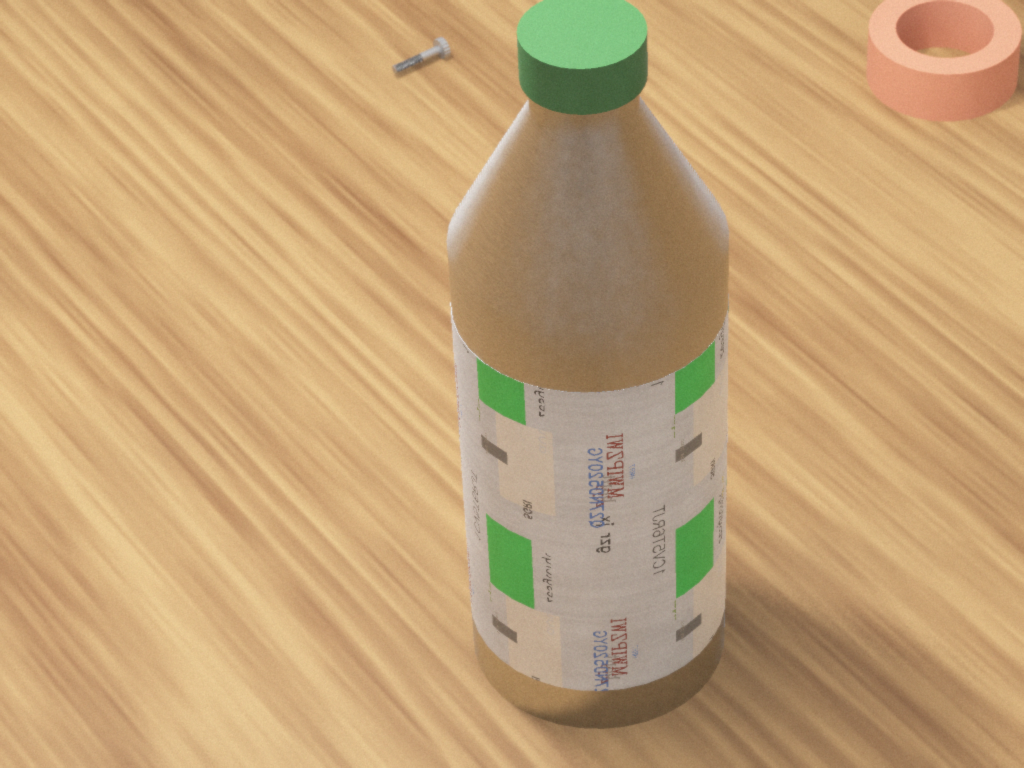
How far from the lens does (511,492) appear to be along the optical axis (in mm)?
775

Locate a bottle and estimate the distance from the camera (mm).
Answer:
(592, 387), 742 mm

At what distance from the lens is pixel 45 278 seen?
970 millimetres

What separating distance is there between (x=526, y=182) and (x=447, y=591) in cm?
17.4

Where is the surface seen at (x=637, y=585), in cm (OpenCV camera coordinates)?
(3.2, 5.1, 78.9)

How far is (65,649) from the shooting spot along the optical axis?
33.56 inches

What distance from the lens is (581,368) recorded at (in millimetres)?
738

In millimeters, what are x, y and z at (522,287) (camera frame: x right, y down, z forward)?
(2, -23, 731)

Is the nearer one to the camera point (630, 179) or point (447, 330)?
point (630, 179)

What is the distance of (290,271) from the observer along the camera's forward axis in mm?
968

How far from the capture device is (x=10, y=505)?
2.937ft

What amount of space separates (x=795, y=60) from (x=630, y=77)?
0.339 m

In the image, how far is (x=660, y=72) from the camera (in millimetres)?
1037

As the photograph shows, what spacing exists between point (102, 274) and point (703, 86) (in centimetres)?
21.0

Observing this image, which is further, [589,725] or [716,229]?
[589,725]

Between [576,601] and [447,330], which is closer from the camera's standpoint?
[576,601]

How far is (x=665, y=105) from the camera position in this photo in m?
1.024

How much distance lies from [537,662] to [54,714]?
13.2 cm
